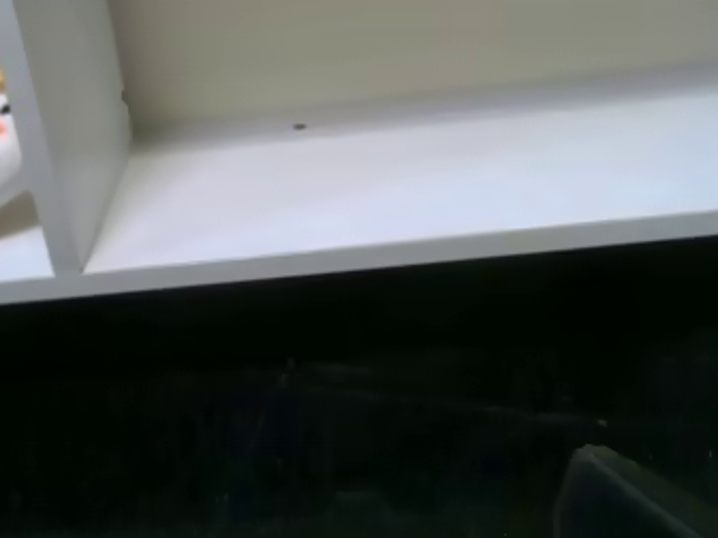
Is the point at (436, 329) at less than 20 centimeters from the camera?
Answer: Nope.
Estimate depth: the point at (131, 477).
Answer: Around 31.6 centimeters.
What distance separates the point at (415, 201) from the camera?
Answer: Around 34.9 centimeters.
